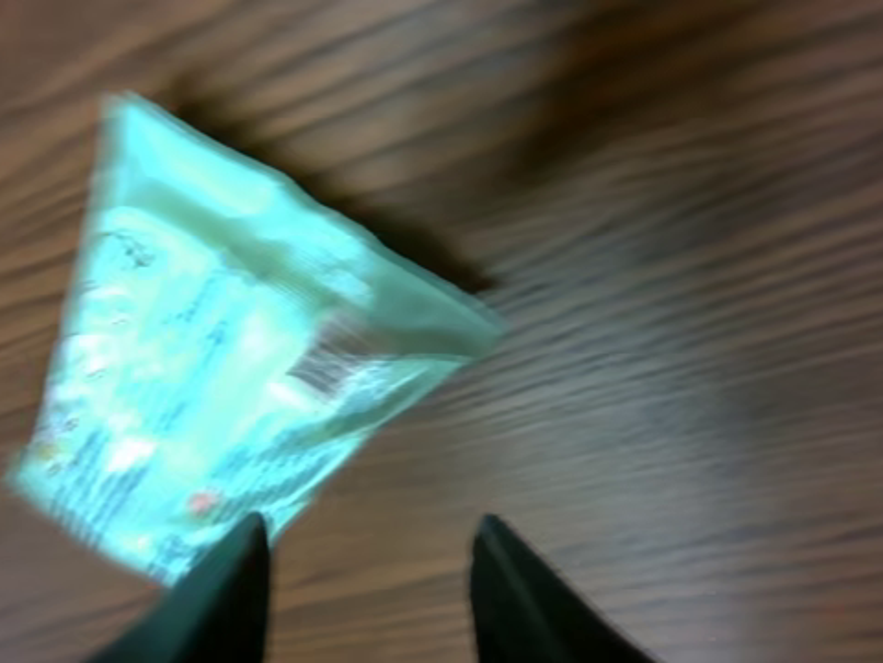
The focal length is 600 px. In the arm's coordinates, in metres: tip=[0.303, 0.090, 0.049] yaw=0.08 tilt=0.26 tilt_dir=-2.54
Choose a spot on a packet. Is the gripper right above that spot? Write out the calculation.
Packet: at (260, 334)
Where the gripper would land: (412, 392)
Error right in the picture ≈ -0.031 m
Error up in the picture ≈ 0.014 m
Picture right, in the arm's axes = (cos(yaw), sin(yaw)) = (cos(0.08), sin(0.08)) = (0.997, 0.080)
Picture up, in the arm's axes = (-sin(yaw), cos(yaw)) = (-0.080, 0.997)
Move = error right * picture right + error up * picture up = -0.031 * (0.997, 0.080) + 0.014 * (-0.080, 0.997) = (-0.032, 0.011) m
Goal = tip + move = (0.303, 0.090) + (-0.032, 0.011) = (0.271, 0.101) m
Length of the move = sqrt((-0.032)^2 + 0.011^2) = 0.034 m
Lined up (within 0.02 m)? 0.034 >= 0.02, so no
